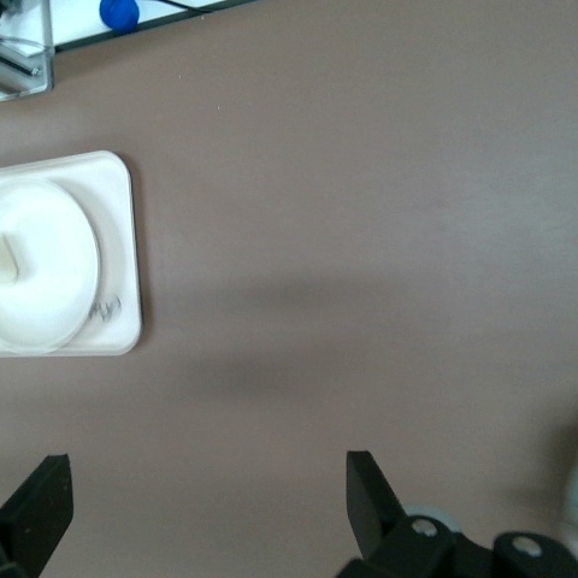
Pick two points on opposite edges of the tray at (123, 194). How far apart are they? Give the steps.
True span ≈ 22.2 cm
Edge pixels: (24, 164), (39, 355)
Apparent span = √((39 - 24)² + (355 - 164)²) = 192 px
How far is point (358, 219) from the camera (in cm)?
42.6
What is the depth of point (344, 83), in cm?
42.2
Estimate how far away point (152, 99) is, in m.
0.484
